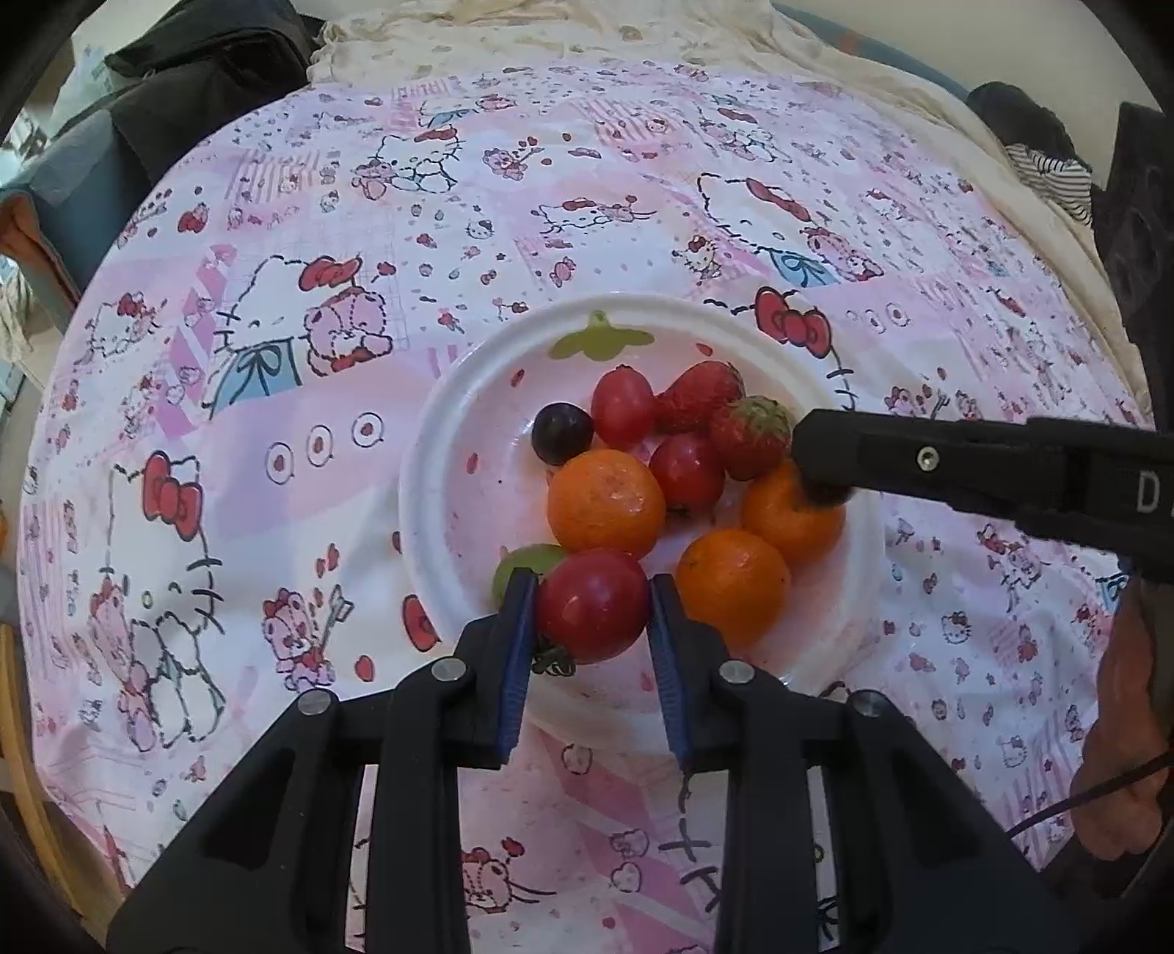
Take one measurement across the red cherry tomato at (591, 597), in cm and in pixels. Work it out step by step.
True size ≈ 2.8 cm
Edges: (586, 551), (600, 661)
Apparent size = √((600 - 586)² + (661 - 551)²) = 111 px
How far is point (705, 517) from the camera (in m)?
0.180
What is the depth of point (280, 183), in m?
0.246
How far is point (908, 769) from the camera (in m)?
0.046
